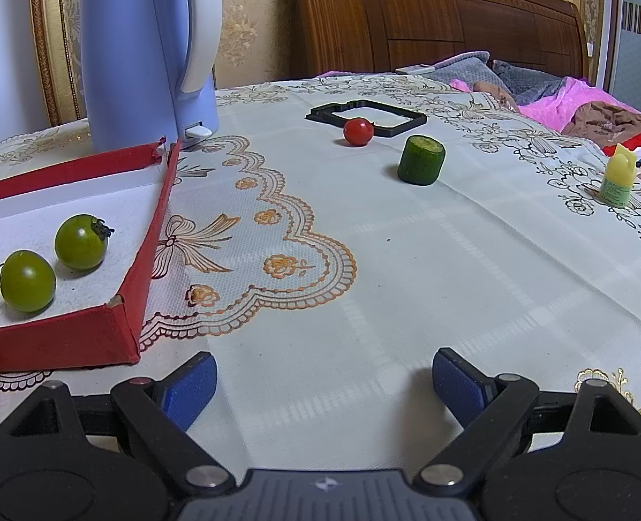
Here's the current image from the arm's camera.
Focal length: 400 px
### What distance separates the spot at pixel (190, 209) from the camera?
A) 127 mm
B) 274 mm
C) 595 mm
B

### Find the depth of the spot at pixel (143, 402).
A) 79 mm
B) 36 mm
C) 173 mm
A

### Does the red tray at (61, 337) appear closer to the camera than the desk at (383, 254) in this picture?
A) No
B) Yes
B

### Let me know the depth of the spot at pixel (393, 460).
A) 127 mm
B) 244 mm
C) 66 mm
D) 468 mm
A

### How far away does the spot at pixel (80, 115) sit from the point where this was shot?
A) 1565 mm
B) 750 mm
B

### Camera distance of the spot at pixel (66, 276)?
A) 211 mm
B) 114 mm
A

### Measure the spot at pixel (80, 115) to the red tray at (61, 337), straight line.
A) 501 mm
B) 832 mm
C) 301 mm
B

